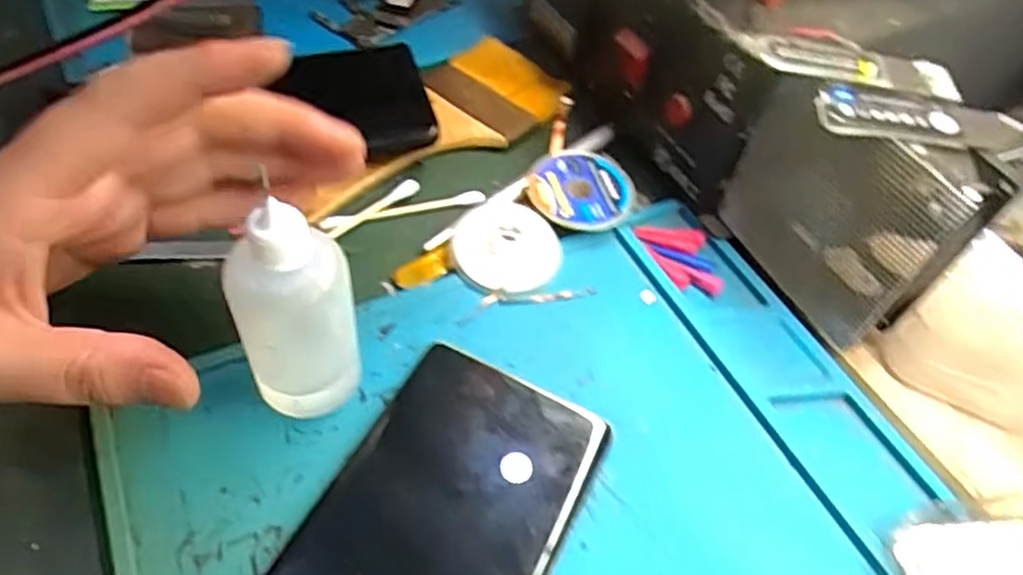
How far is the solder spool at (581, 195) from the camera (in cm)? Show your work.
Opposite edges: (535, 191), (635, 191)
Actual size: about 4.3 cm
Apparent size = 635 - 535 = 100 px
Focal length: about 720 px
Distance from the camera = focal length * actual size / apparent size = 720 * 4.3 / 100 = 31.0 cm
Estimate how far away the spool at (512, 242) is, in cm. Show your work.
Opposite edges: (450, 249), (562, 249)
Actual size: about 4.6 cm
Apparent size = 562 - 450 = 112 px
Distance from the camera = focal length * actual size / apparent size = 720 * 4.6 / 112 = 29.6 cm
